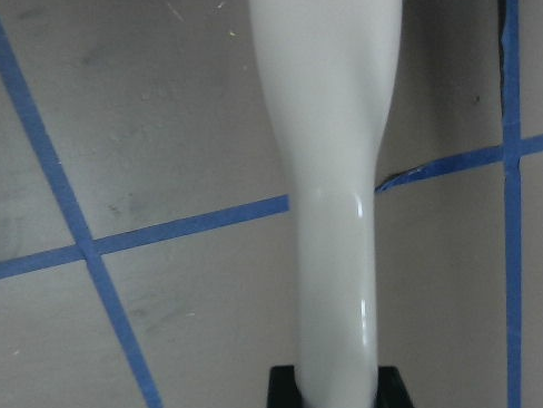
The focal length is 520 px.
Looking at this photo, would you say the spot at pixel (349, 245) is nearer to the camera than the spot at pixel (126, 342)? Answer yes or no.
yes
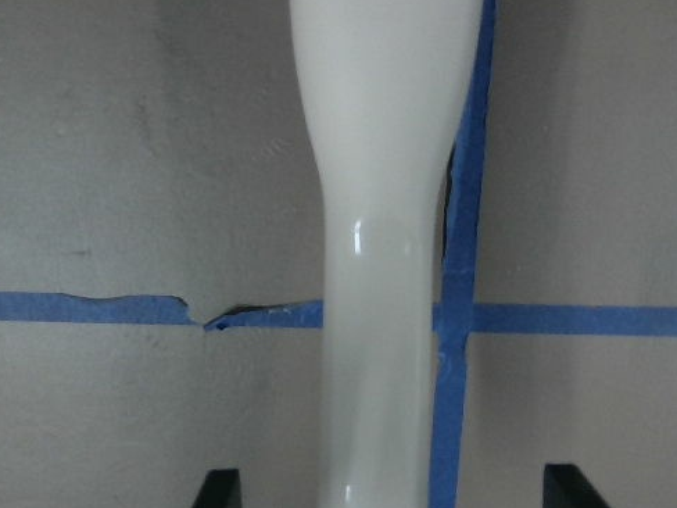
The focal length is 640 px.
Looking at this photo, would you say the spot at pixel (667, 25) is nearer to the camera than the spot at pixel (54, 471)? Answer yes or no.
yes
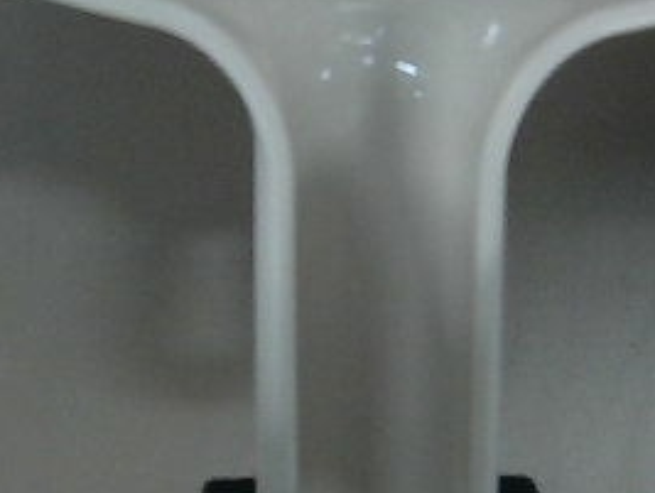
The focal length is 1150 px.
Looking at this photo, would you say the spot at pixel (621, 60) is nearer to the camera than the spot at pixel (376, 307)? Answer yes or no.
no
